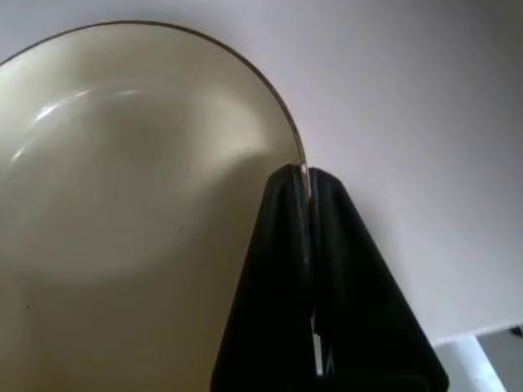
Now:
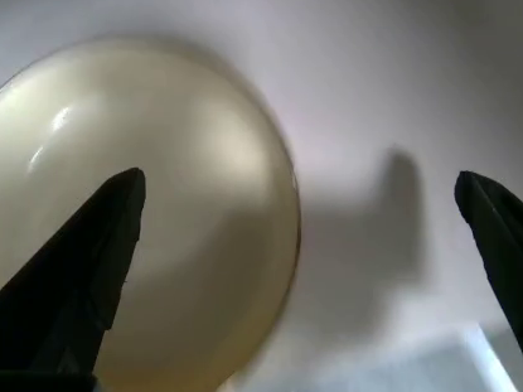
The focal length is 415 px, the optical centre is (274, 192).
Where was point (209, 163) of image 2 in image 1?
[196, 147]
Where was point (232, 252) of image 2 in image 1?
[219, 247]
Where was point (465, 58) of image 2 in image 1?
[480, 40]
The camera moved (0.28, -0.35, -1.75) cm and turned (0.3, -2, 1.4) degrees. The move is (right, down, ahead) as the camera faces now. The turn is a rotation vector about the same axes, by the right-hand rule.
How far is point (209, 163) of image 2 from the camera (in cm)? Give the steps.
Match in image 1: (196, 147)
Lens distortion: small
Corrected for the turn = (196, 147) rotated by (-0.3, 2, -1.4) degrees = (210, 151)
Shift in y = 151 − 163 = -12 px
Pixels from centre = 151 − 192 = -41 px
Depth = (focal length × move down − pixels from centre × move ahead) ÷ shift = (415 × (-0.35) − (-41) × (-1.75)) ÷ (-12) = (-145.25 − 71.75) ÷ (-12) = -217 ÷ (-12) = 18.1 cm
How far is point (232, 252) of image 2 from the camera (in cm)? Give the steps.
Match in image 1: (219, 247)
Lens distortion: small
Corrected for the turn = (219, 247) rotated by (-0.3, 2, -1.4) degrees = (235, 250)
Shift in x = 235 − 232 = 3 px, too small to triangulate
Estimated depth ≈ 17.5 cm
